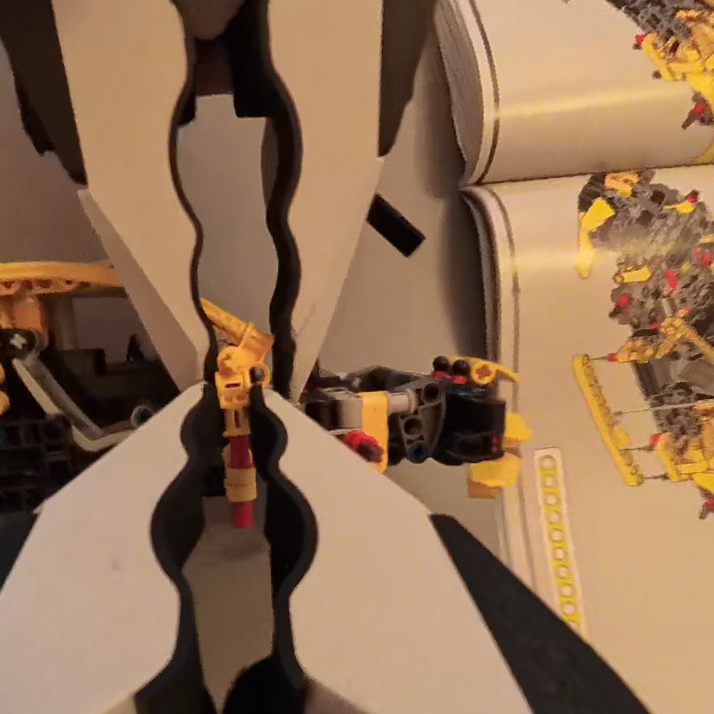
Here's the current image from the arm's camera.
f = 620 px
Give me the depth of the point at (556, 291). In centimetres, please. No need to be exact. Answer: 29 cm
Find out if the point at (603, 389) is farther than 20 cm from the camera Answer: yes
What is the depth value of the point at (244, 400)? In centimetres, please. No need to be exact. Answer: 14 cm
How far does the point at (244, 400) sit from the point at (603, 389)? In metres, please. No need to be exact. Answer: 0.20 m
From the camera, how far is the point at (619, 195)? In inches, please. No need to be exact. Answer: 12 in
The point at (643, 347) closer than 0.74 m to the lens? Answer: yes
